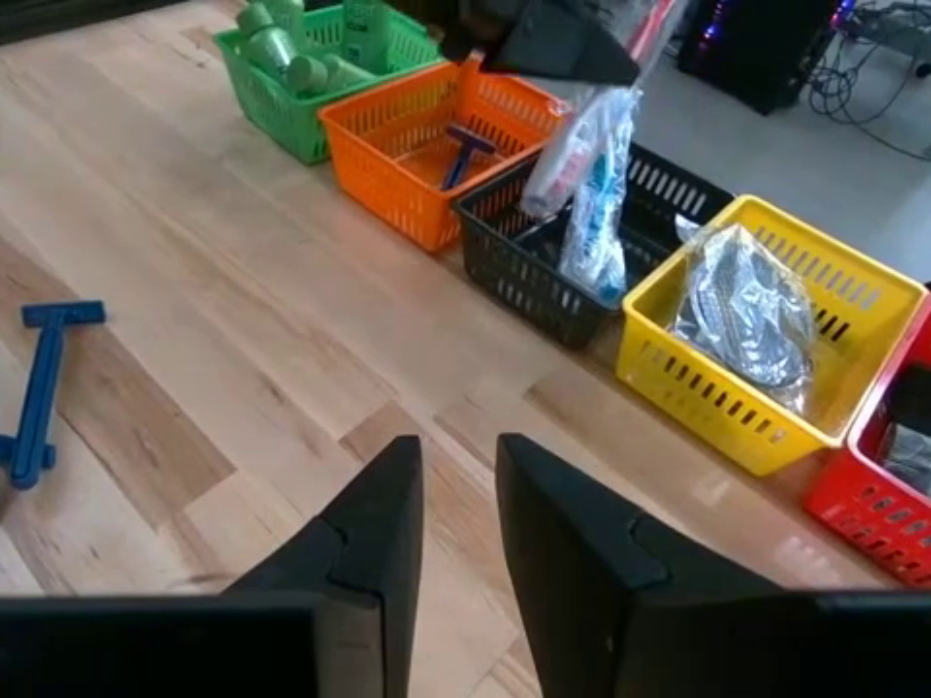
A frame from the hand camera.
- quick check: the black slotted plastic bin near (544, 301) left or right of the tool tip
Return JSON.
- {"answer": "right"}
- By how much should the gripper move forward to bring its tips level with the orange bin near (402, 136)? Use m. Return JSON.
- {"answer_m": 0.386}
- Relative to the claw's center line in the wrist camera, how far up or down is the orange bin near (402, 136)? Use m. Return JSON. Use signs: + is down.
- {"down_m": -0.040}
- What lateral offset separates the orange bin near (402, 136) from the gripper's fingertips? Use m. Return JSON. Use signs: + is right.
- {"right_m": -0.016}
